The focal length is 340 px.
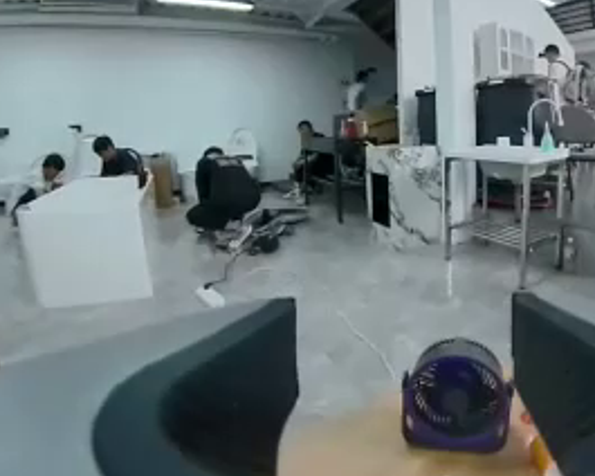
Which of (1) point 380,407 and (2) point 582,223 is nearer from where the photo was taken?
(1) point 380,407

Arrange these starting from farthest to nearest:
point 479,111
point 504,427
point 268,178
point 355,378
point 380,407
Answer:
point 268,178 → point 479,111 → point 355,378 → point 380,407 → point 504,427

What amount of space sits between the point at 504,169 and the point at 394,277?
988 mm

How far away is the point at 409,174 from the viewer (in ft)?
7.952

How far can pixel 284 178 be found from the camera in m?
5.414

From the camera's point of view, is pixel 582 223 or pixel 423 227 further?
pixel 423 227

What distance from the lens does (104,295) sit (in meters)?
2.092

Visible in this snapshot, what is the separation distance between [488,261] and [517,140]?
0.915m

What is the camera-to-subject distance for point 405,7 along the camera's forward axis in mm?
2779

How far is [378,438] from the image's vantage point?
0.573 metres

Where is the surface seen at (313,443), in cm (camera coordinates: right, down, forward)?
(1.1, 35.7, 59.2)

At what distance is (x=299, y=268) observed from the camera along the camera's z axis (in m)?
2.505

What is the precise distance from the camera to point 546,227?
187.5 cm

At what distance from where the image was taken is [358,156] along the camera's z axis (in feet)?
11.864

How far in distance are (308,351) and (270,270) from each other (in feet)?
3.180

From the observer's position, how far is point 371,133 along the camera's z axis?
346.0cm

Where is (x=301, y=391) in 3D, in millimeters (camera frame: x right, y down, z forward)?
(-1, 590, 1349)

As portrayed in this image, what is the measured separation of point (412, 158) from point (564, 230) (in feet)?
3.968

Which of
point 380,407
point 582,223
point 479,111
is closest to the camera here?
point 380,407

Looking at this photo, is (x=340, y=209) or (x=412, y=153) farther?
(x=340, y=209)

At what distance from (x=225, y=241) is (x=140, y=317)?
1.100 m

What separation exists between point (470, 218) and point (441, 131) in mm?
757

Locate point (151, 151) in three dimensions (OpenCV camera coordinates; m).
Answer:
(-2.097, -1.114, 4.772)
